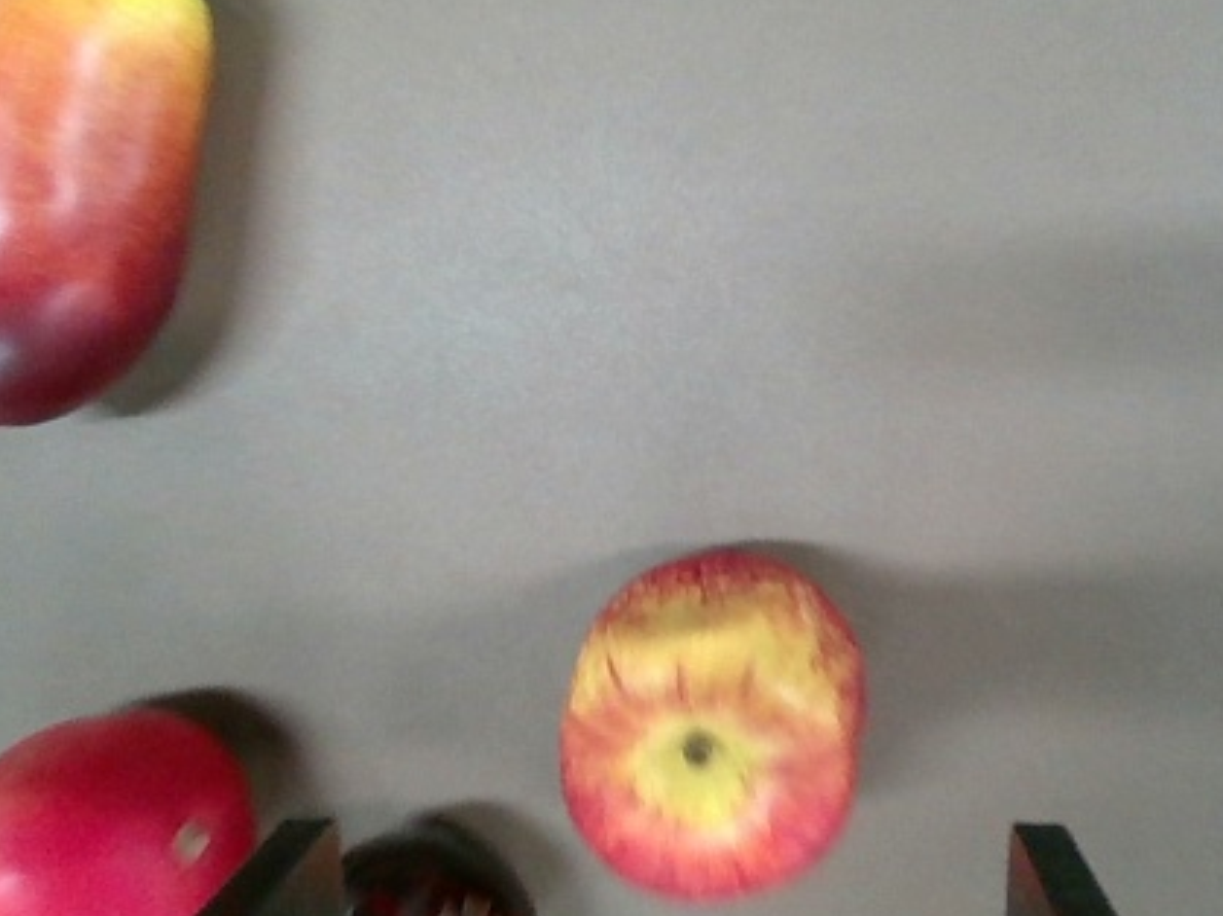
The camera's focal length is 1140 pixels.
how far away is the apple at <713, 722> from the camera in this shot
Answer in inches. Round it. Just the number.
9
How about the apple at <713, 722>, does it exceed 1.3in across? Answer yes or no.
yes
